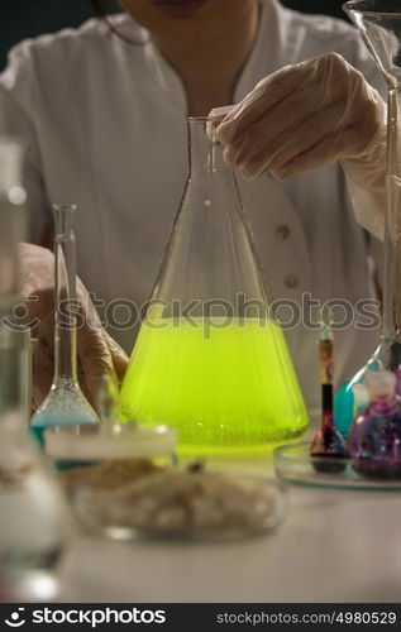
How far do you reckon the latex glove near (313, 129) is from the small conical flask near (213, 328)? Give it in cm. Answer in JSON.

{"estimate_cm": 30.2}

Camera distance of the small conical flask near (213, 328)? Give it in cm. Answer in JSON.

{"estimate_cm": 92.0}

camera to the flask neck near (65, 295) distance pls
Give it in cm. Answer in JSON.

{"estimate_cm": 92.2}

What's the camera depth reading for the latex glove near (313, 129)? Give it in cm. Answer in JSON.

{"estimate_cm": 116.4}

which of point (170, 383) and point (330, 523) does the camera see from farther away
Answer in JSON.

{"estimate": "point (170, 383)"}

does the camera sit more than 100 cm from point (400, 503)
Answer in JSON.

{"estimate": false}

